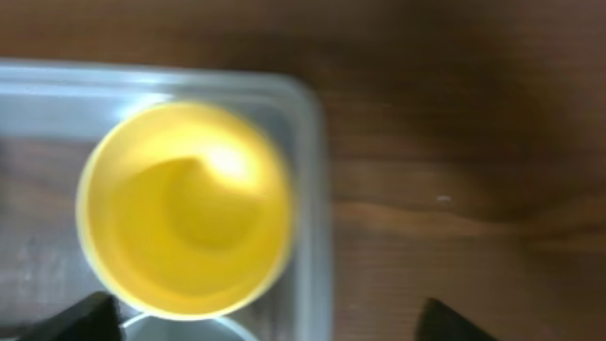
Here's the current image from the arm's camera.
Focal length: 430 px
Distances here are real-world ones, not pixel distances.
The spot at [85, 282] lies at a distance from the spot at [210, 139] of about 15cm.
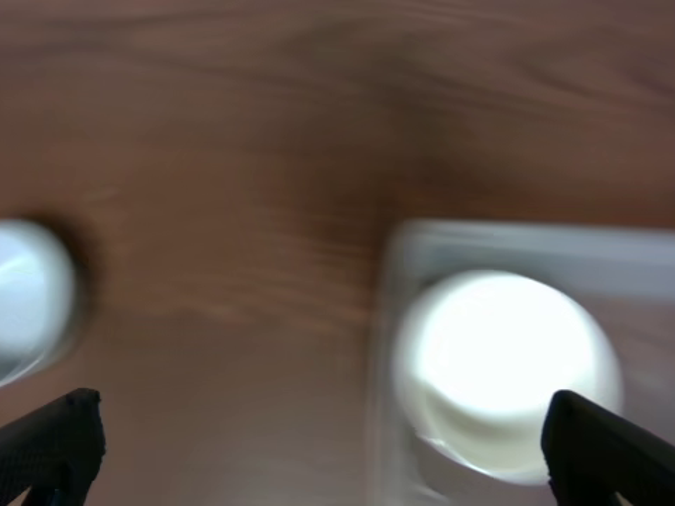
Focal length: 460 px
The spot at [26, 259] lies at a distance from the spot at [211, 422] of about 21cm.
